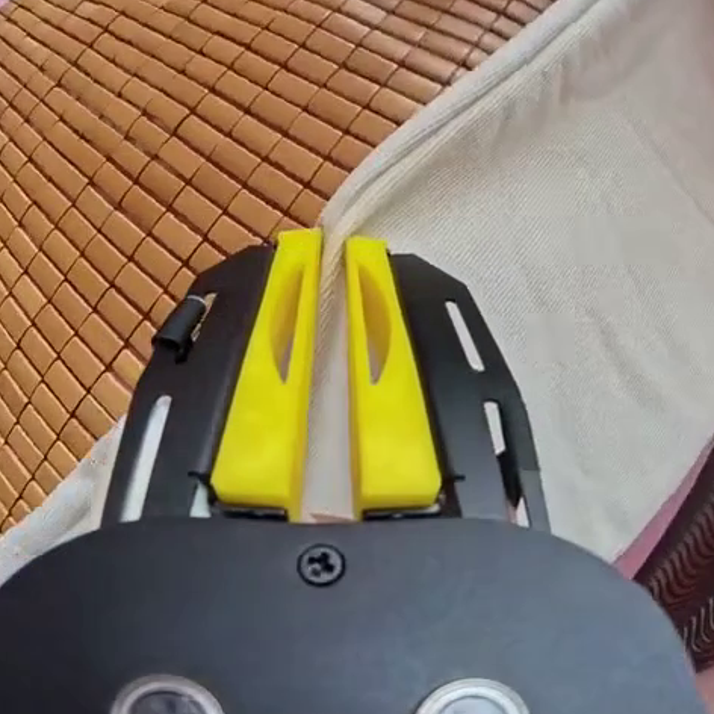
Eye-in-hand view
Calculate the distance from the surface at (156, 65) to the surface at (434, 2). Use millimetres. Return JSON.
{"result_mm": 245}
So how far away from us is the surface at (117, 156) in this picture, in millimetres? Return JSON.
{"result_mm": 275}
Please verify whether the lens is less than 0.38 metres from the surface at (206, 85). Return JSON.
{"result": true}
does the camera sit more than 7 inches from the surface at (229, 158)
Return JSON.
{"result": true}
